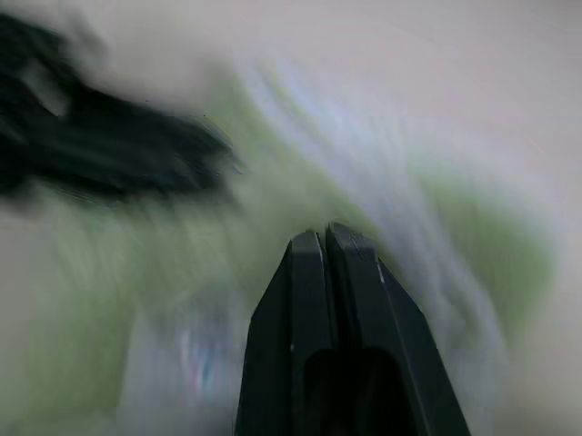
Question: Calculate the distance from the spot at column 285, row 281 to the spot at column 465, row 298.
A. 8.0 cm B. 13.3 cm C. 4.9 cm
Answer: C.

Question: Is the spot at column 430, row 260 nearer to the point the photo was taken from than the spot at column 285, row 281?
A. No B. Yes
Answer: A.

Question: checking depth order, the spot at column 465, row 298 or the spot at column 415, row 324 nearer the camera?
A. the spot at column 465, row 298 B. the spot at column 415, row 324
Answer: B.

